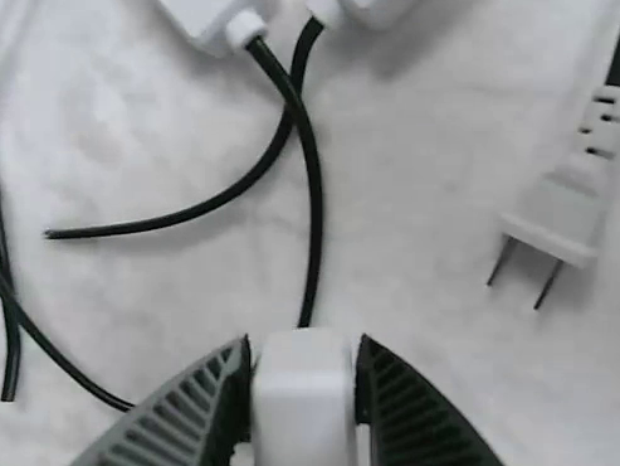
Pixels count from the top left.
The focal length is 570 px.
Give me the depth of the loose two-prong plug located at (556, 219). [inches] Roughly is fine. ~5 inches
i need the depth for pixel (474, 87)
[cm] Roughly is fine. ~15 centimetres
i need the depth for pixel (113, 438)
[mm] ~91 millimetres
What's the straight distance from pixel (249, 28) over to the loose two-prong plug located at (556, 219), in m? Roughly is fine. ~0.09 metres
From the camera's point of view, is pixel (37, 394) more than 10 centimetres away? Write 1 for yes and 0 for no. 1
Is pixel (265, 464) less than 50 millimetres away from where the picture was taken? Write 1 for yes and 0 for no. 0
